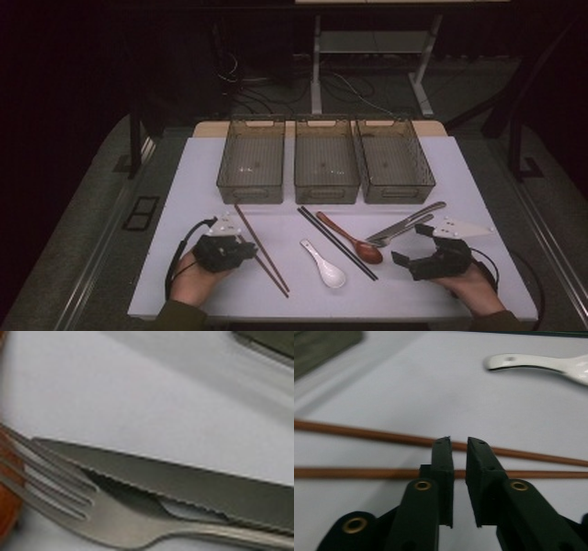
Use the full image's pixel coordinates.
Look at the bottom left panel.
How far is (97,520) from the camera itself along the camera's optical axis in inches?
6.14

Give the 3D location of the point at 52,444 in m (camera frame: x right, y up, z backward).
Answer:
(-0.034, -0.001, -0.171)

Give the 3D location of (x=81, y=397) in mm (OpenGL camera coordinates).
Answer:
(-27, 18, -198)

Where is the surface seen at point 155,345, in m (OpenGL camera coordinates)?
(0.003, 0.042, -0.220)

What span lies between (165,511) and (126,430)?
40 millimetres

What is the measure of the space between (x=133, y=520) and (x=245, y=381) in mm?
81

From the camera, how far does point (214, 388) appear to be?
0.202 m

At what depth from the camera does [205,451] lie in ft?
0.591

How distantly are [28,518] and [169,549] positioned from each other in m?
0.047

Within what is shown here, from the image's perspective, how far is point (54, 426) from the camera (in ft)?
0.612

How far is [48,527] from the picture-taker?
6.18 inches

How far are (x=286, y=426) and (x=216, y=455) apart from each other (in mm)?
30

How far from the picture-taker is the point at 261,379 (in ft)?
0.675

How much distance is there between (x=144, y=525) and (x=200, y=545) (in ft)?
0.059

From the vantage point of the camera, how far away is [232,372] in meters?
0.208

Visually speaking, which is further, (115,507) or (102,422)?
(102,422)

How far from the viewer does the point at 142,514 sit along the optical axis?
159 mm

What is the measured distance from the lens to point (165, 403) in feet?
0.642

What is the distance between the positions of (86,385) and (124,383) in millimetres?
16
